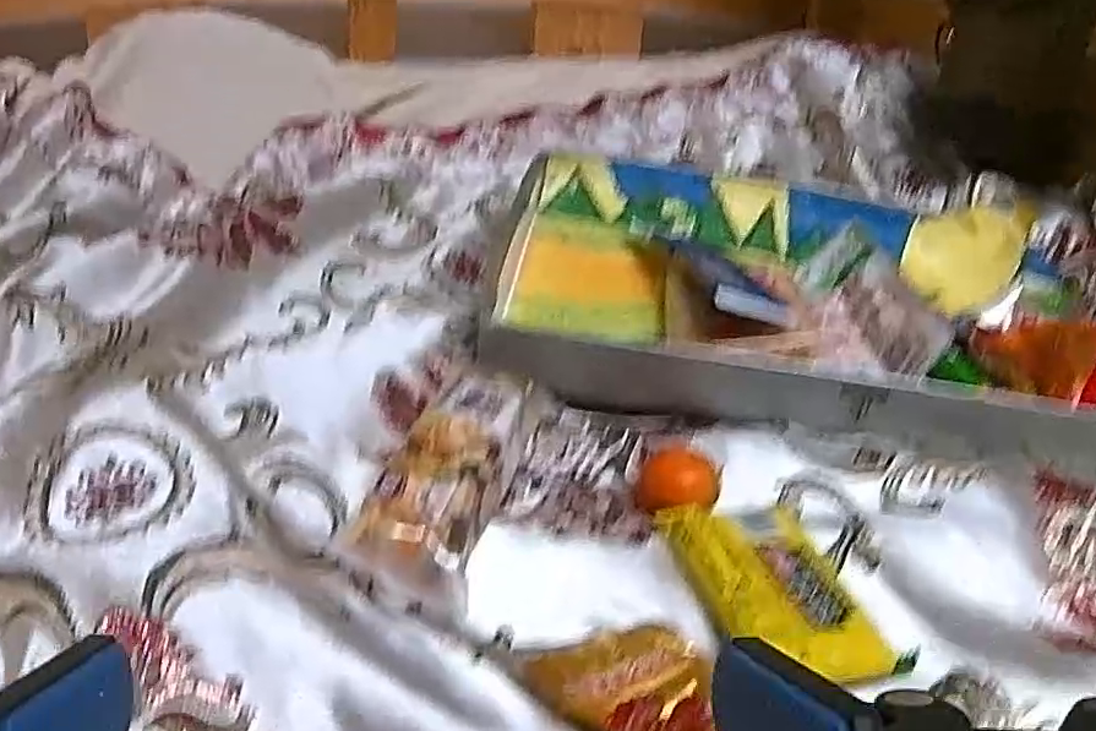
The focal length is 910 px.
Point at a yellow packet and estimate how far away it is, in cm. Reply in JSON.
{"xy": [778, 592], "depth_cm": 29.2}
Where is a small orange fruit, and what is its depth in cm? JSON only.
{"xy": [675, 481], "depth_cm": 36.2}
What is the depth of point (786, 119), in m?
0.737
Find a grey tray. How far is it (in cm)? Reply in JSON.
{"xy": [784, 399], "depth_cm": 40.4}
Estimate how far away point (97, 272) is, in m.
0.442
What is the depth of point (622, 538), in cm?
34.7
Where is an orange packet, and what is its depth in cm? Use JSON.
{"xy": [648, 720], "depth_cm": 24.9}
